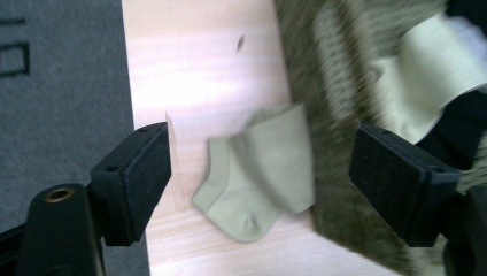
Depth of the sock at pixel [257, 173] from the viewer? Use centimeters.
~21 cm
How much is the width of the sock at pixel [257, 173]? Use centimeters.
~11 cm
